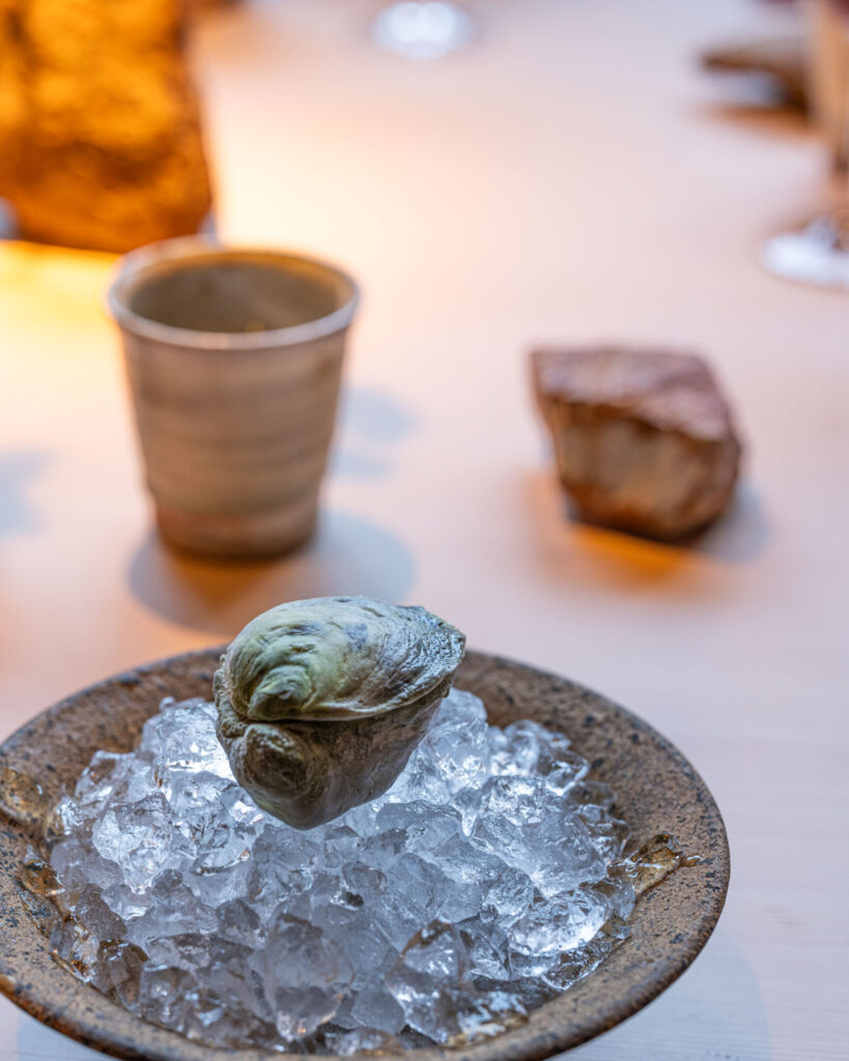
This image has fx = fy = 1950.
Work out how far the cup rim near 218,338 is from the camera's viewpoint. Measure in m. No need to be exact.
0.66 metres.

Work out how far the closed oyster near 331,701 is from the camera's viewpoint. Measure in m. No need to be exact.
0.44 metres.

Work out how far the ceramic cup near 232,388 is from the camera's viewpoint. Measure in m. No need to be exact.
0.67 metres.

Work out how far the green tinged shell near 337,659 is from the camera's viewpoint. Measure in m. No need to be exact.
0.44 metres.

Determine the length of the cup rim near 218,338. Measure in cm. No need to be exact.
9 centimetres.

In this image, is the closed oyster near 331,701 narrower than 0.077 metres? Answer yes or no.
Yes.

